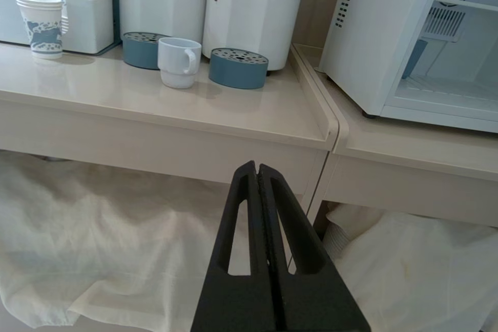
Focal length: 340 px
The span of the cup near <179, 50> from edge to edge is 0.075 metres.
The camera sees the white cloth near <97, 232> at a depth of 0.768 metres.
